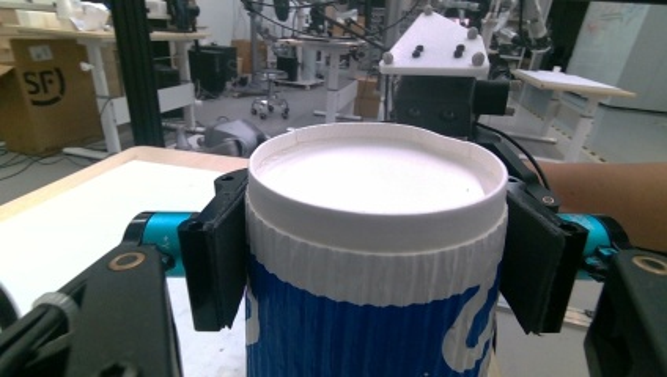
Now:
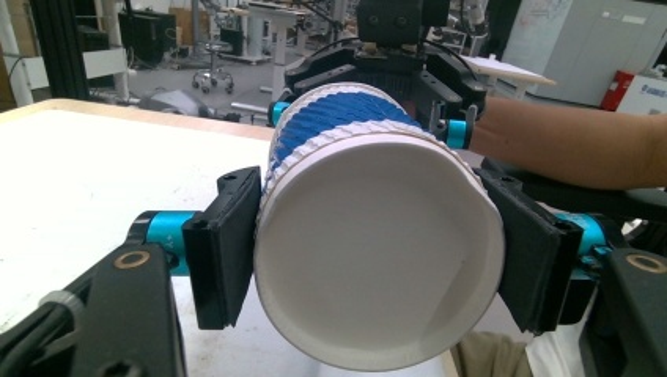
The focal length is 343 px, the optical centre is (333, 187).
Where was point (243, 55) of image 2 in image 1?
[297, 80]
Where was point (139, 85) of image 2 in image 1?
[204, 115]
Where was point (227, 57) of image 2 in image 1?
[283, 83]
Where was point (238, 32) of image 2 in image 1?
[293, 58]
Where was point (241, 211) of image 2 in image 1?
on the gripper
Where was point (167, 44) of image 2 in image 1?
[229, 75]
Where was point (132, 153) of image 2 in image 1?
[200, 202]
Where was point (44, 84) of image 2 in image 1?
[127, 120]
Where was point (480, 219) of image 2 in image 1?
moved
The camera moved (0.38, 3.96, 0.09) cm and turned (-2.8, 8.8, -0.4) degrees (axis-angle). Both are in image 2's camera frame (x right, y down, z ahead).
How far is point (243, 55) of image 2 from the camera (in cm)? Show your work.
Match in image 1: (297, 80)
Lens distortion: small
With the camera's turn undone = (297, 80) rotated by (2.8, -8.8, 0.4) degrees = (242, 57)
Parallax in y = 57 - 55 = 2 px, too small to triangulate
Estimated depth ≈ 420.5 cm
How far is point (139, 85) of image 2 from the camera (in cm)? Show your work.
Match in image 1: (204, 115)
Lens distortion: small
With the camera's turn undone = (204, 115) rotated by (2.8, -8.8, 0.4) degrees = (138, 90)
Parallax in y = 90 - 85 = 5 px, too small to triangulate
Estimated depth ≈ 280.3 cm
